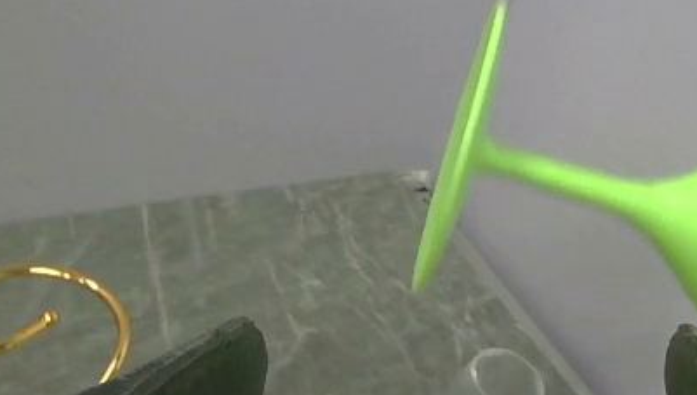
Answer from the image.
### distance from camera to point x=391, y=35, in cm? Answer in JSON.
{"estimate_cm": 81.2}

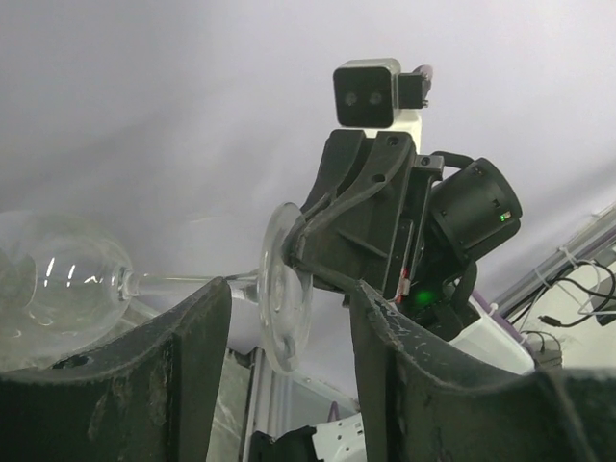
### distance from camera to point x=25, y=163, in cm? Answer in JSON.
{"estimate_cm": 65.2}

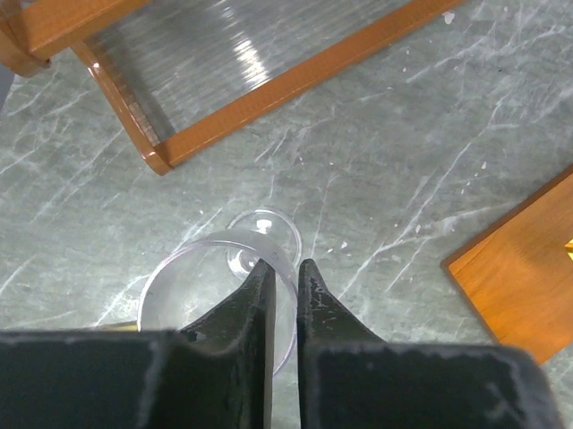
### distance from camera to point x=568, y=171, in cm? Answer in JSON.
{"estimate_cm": 32.4}

